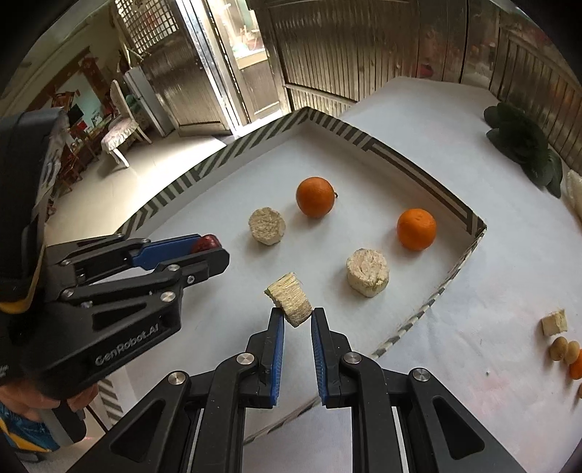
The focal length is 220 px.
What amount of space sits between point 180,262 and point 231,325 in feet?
0.206

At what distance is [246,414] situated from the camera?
0.126 m

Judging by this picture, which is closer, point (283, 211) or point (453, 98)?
point (283, 211)

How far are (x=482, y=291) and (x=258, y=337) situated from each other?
0.562 ft

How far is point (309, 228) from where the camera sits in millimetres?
182

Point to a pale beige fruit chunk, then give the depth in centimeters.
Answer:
[289, 298], 11.4 centimeters

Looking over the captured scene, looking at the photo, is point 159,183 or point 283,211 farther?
point 159,183

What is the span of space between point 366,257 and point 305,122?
18.4 cm

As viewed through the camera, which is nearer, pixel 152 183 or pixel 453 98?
pixel 453 98

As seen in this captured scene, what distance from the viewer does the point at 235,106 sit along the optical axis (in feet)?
4.860

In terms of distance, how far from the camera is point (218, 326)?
159 millimetres

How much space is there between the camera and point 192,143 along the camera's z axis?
1.756 meters

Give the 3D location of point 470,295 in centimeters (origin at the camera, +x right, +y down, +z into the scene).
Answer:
(13.9, 2.9, 13.3)

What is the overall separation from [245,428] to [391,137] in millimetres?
319

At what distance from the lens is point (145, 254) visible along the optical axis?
0.127 meters

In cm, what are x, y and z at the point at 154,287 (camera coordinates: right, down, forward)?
(-6.7, 1.4, 9.4)

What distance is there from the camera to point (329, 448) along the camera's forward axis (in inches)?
4.24

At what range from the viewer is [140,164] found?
1.873m
